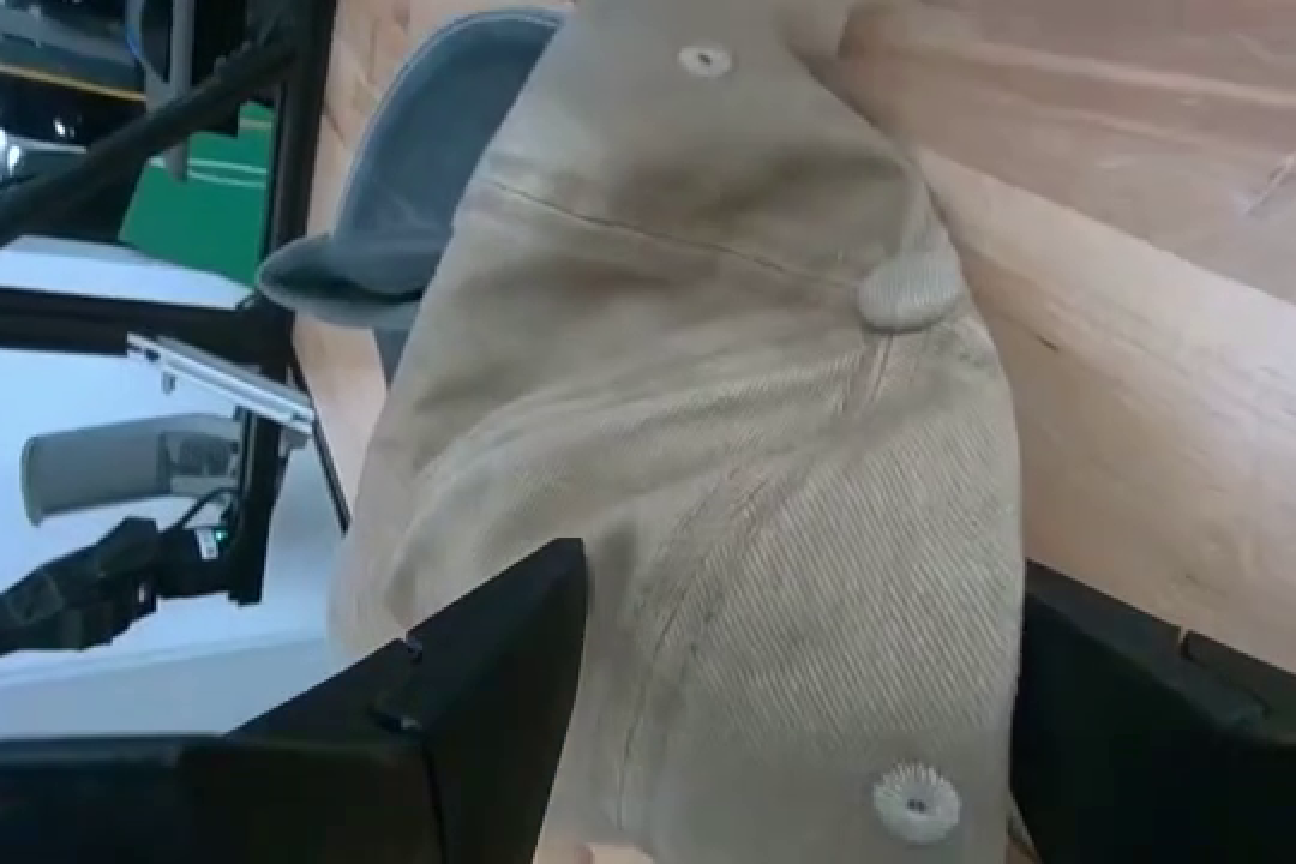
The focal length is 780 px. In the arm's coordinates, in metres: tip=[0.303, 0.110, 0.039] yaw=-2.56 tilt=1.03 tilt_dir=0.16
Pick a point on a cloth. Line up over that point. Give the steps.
Cloth: pixel (699, 387)
Going straight down, the gripper lands at: (779, 566)
Gap right in the picture: about -0.023 m
Gap up in the picture: about 0.026 m
Picture right, in the arm's axes = (cos(yaw), sin(yaw)) = (cos(-2.56), sin(-2.56)) = (-0.836, -0.549)
Picture up, in the arm's axes = (-sin(yaw), cos(yaw)) = (0.549, -0.836)
Move = gap right * picture right + gap up * picture up = -0.023 * (-0.836, -0.549) + 0.026 * (0.549, -0.836) = (0.034, -0.009) m
New position = tip + move = (0.303, 0.110) + (0.034, -0.009) = (0.337, 0.101) m
Distance to move = sqrt(0.034^2 + (-0.009)^2) = 0.035 m
Lined up to begin with (within 0.02 m)? 0.035 >= 0.02, so no
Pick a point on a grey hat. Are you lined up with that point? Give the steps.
Grey hat: pixel (346, 277)
Going straight down, the gripper lands at: (779, 566)
Gap right in the picture: about -0.222 m
Gap up in the picture: about 0.075 m
Picture right, in the arm's axes = (cos(yaw), sin(yaw)) = (cos(-2.56), sin(-2.56)) = (-0.836, -0.549)
Picture up, in the arm's axes = (-sin(yaw), cos(yaw)) = (0.549, -0.836)
Move = gap right * picture right + gap up * picture up = -0.222 * (-0.836, -0.549) + 0.075 * (0.549, -0.836) = (0.227, 0.059) m
New position = tip + move = (0.303, 0.110) + (0.227, 0.059) = (0.530, 0.169) m
Distance to move = sqrt(0.227^2 + 0.059^2) = 0.235 m
Lined up (within 0.02 m)? 0.235 >= 0.02, so no
